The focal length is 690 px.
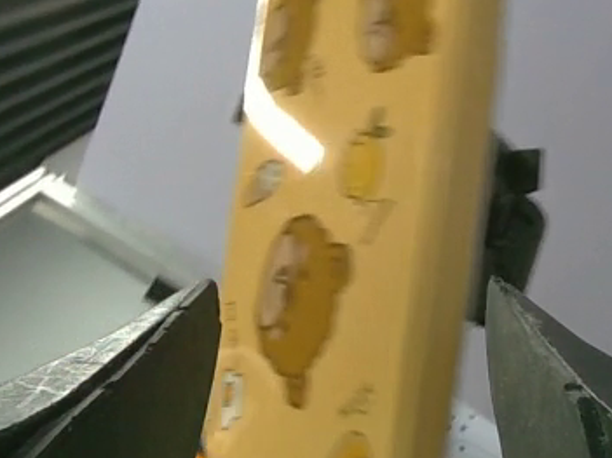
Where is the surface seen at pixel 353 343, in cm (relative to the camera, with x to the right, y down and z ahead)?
(1.3, 3.1, 18.9)

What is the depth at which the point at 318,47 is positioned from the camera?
0.731ft

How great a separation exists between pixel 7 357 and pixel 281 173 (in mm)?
3345

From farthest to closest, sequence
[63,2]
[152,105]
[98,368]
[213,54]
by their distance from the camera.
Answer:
[63,2] > [152,105] > [213,54] > [98,368]

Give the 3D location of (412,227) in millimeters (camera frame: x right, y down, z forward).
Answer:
(27, 0, 174)

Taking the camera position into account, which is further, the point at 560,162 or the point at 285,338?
the point at 560,162

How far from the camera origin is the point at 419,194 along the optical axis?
17.3cm

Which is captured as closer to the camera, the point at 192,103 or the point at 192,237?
the point at 192,103

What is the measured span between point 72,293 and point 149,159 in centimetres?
268.8

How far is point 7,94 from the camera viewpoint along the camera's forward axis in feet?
9.938

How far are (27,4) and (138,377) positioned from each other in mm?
3001

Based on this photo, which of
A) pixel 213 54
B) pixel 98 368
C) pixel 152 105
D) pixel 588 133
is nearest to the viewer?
pixel 98 368

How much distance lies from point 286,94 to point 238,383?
0.101 meters

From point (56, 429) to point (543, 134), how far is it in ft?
2.523

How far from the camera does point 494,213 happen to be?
0.413m

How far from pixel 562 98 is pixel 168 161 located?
1.747ft

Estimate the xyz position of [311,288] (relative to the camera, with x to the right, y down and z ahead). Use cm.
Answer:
(0.2, 1.8, 21.0)

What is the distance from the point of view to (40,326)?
3.356 m

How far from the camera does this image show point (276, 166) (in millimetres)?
237

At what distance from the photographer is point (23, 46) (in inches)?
114.52

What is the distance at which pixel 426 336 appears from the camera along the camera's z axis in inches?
6.66

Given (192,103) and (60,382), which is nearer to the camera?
(60,382)

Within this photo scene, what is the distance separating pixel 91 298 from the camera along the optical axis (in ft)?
11.461
